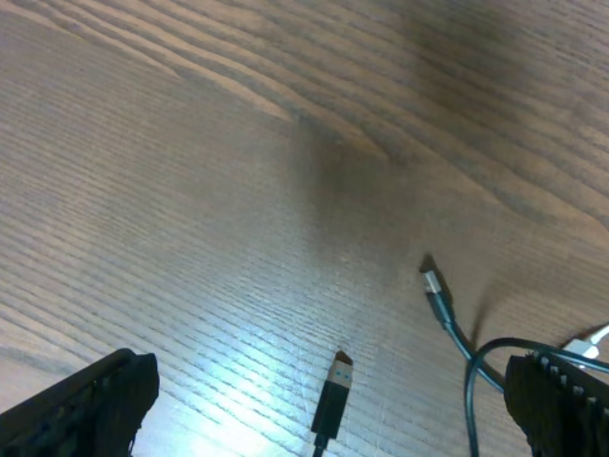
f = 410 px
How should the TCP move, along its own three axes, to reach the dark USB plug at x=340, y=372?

Right: 0.4 cm, then down: 10.9 cm, then forward: 10.9 cm

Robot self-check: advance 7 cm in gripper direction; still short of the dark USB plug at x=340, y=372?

Yep

